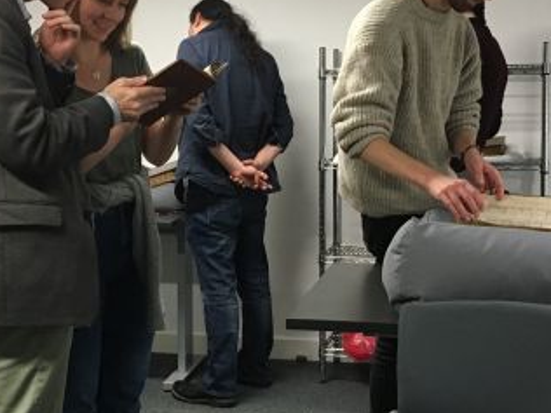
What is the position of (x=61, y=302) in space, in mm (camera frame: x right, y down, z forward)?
(-364, 163, 1791)

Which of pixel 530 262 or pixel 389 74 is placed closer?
pixel 530 262

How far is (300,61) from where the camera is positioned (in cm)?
483

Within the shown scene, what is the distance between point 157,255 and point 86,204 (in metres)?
0.43

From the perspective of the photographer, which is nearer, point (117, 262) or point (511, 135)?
point (117, 262)

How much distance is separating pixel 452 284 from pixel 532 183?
9.02 ft

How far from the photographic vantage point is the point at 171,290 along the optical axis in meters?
5.11

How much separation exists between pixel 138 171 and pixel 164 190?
6.99ft

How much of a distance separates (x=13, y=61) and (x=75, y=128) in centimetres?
15

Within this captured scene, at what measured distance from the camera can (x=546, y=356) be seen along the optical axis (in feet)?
6.08

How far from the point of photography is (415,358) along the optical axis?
193 cm

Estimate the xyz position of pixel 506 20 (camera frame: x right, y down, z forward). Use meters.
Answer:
(0.99, -0.80, 4.65)

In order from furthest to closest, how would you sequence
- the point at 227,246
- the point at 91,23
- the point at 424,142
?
the point at 227,246, the point at 424,142, the point at 91,23

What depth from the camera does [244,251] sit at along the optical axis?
441 cm

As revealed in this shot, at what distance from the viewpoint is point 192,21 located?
4424mm

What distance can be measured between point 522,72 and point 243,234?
1.36 m

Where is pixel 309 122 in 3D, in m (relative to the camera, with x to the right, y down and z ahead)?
(0.15, -0.38, 4.85)

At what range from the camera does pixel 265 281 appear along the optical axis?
4.45m

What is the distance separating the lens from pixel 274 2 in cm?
485

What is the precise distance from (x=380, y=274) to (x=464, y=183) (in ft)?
1.18

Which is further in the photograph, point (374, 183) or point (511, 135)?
point (511, 135)

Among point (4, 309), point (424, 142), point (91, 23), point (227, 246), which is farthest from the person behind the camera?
point (227, 246)

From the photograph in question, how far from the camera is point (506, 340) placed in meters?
1.88
